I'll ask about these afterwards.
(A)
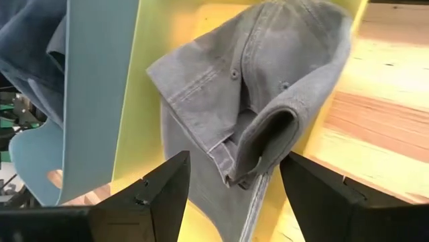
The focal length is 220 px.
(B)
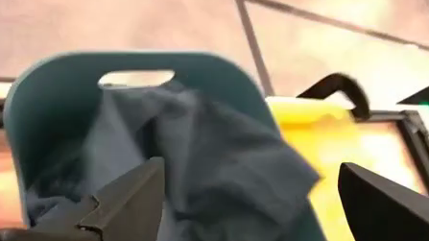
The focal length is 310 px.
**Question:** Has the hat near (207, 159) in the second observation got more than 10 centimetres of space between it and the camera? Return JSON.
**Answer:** {"estimate": true}

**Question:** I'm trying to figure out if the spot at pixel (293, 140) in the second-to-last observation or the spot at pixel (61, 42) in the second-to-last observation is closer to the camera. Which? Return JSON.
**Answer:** {"estimate": "spot at pixel (293, 140) in the second-to-last observation"}

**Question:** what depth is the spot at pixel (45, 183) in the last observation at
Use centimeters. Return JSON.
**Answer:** {"estimate_cm": 24.7}

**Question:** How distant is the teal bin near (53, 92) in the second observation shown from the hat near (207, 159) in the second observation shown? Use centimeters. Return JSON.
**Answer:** {"estimate_cm": 11.3}

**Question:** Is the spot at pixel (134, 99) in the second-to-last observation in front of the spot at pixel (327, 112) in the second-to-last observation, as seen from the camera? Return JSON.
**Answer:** {"estimate": false}

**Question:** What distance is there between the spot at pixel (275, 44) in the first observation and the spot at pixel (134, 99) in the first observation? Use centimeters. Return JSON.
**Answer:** {"estimate_cm": 15.4}

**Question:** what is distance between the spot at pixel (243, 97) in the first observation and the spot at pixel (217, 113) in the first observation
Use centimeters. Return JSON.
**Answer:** {"estimate_cm": 2.8}

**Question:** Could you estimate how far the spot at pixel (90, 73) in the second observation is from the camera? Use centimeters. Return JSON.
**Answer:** {"estimate_cm": 21.5}

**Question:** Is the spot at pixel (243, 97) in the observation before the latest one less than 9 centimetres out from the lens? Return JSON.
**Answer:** {"estimate": false}

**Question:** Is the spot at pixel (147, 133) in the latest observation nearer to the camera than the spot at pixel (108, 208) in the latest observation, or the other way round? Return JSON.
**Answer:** {"estimate": "spot at pixel (108, 208) in the latest observation"}

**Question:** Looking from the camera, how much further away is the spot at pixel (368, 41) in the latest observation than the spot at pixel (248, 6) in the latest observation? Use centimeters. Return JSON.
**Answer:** {"estimate_cm": 53.6}

